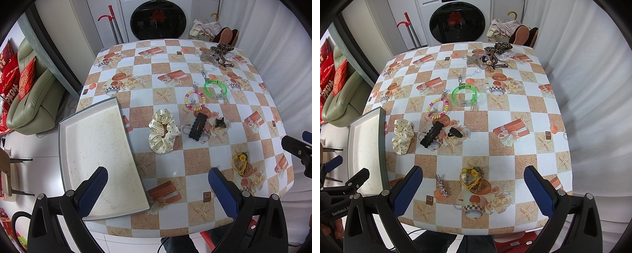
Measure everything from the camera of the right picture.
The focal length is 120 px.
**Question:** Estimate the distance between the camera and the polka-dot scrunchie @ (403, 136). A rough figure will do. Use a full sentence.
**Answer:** The polka-dot scrunchie @ (403, 136) has a depth from the camera of 27cm.

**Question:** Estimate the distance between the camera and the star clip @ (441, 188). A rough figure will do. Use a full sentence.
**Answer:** The star clip @ (441, 188) has a depth from the camera of 26cm.

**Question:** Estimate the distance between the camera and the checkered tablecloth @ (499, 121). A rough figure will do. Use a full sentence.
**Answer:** The checkered tablecloth @ (499, 121) has a depth from the camera of 32cm.

